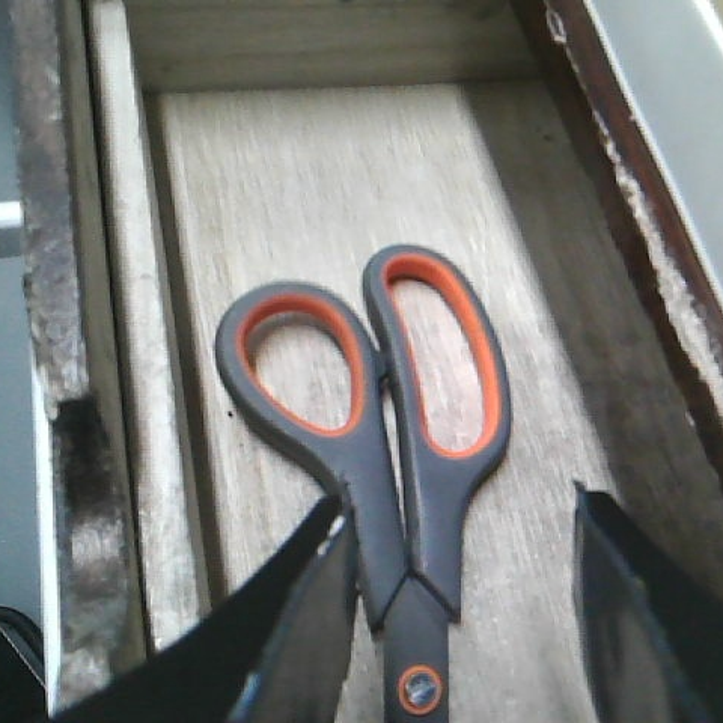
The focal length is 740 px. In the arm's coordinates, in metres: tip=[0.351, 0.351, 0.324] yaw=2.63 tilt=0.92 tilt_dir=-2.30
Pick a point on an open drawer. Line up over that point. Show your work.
Open drawer: at (556, 348)
Spot straight below the gripper: (403, 623)
Offset right in the picture ~ 0.049 m
Offset up in the picture ~ 0.085 m
Picture right, in the arm's axes = (cos(yaw), sin(yaw)) = (cos(2.63), sin(2.63)) = (-0.872, 0.490)
Picture up, in the arm's axes = (-sin(yaw), cos(yaw)) = (-0.490, -0.872)
Move = offset right * picture right + offset up * picture up = 0.049 * (-0.872, 0.490) + 0.085 * (-0.490, -0.872) = (-0.084, -0.050) m
Target = tip + move = (0.351, 0.351) + (-0.084, -0.050) = (0.267, 0.301) m
Length of the move = sqrt((-0.084)**2 + (-0.050)**2) = 0.098 m
Already lined up (within 0.02 m)? 0.098 >= 0.02, so no
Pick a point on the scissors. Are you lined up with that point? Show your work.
Scissors: at (383, 452)
Spot straight below the gripper: (403, 623)
Offset right in the picture ~ -0.006 m
Offset up in the picture ~ 0.043 m
Picture right, in the arm's axes = (cos(yaw), sin(yaw)) = (cos(2.63), sin(2.63)) = (-0.872, 0.490)
Picture up, in the arm's axes = (-sin(yaw), cos(yaw)) = (-0.490, -0.872)
Move = offset right * picture right + offset up * picture up = -0.006 * (-0.872, 0.490) + 0.043 * (-0.490, -0.872) = (-0.016, -0.040) m
Target = tip + move = (0.351, 0.351) + (-0.016, -0.040) = (0.335, 0.311) m
Length of the move = sqrt((-0.016)**2 + (-0.040)**2) = 0.043 m
Lined up (within 0.02 m)? 0.043 >= 0.02, so no
